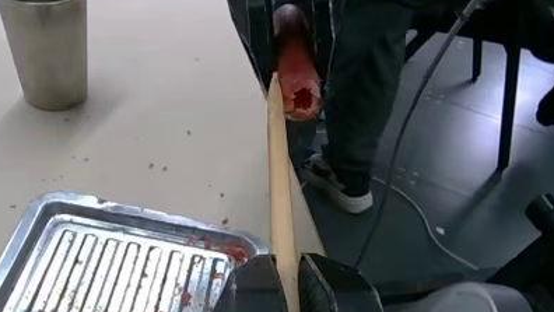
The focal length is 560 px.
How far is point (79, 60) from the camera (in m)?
0.397
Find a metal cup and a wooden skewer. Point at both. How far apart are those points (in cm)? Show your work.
Metal cup: pixel (53, 35), depth ≈ 37.0 cm
Wooden skewer: pixel (279, 179), depth ≈ 12.9 cm
Gap across the image ≈ 18.2 cm
Depth gap = 37.0 - 12.9 = 24.1 cm
Total distance = sqrt(gap across the image^2 + depth gap^2) = sqrt(18.2^2 + 24.1^2) = 30.2 cm
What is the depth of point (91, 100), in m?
0.426
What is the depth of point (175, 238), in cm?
32.3
